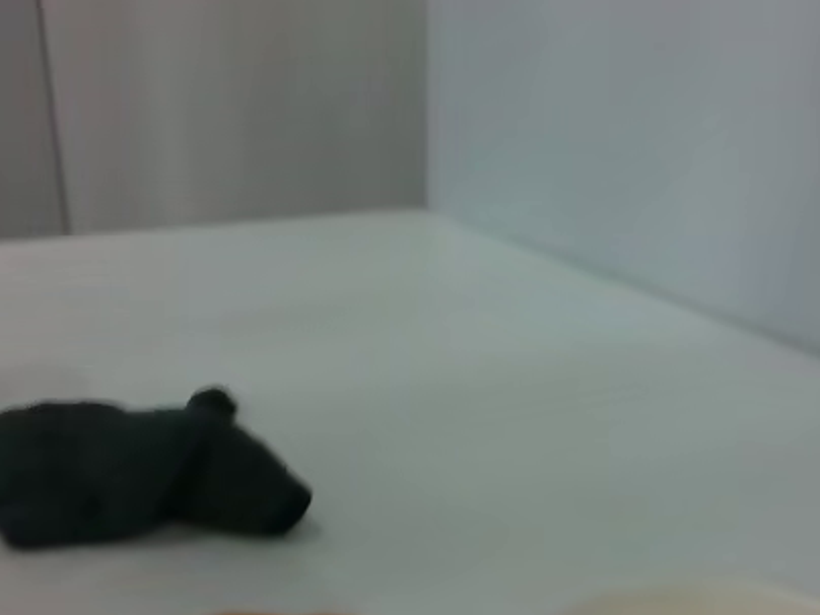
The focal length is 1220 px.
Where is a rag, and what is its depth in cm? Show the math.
Position in the image: (96, 469)
Edges: (89, 400), (96, 542)
Size in pixels = sqrt((96 - 89)**2 + (542 - 400)**2) = 142 px
Physical size ~ 4.8 cm
Distance from the camera = focal length * physical size / size in pixels = 1220 * 4.8 / 142 = 41.2 cm
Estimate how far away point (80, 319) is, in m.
0.623
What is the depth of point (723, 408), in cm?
54.4
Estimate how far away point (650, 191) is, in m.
0.690
